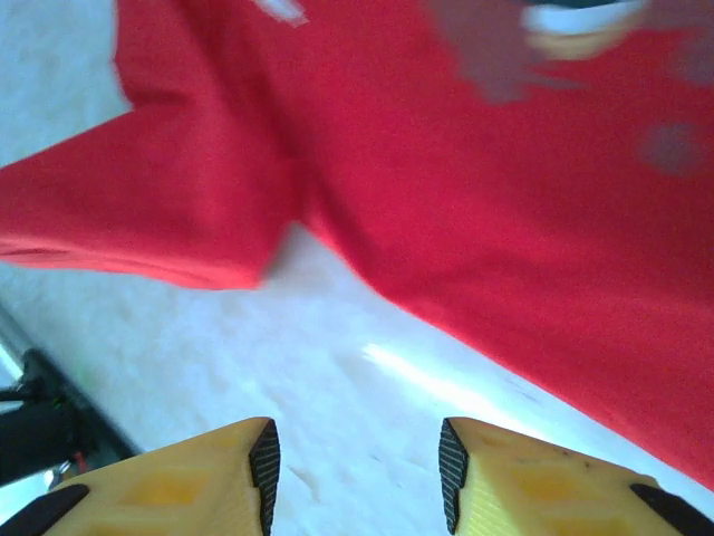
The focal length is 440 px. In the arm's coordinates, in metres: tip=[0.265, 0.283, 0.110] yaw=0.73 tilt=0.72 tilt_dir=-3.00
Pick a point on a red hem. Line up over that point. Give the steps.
Red hem: pixel (482, 344)
Going straight down, the gripper lands at: (503, 348)
Error right in the picture ≈ -0.008 m
Error up in the picture ≈ 0.000 m
Picture right, in the arm's axes = (cos(yaw), sin(yaw)) = (cos(0.73), sin(0.73)) = (0.745, 0.667)
Picture up, in the arm's axes = (-sin(yaw), cos(yaw)) = (-0.667, 0.745)
Move = error right × picture right + error up × picture up = -0.008 × (0.745, 0.667) + 0.000 × (-0.667, 0.745) = (-0.006, -0.005) m
New position = tip + move = (0.265, 0.283) + (-0.006, -0.005) = (0.259, 0.278) m
Length of the move = √((-0.006)² + (-0.005)²) = 0.008 m
Lined up to begin with (within 0.02 m)? 0.008 < 0.02, so yes
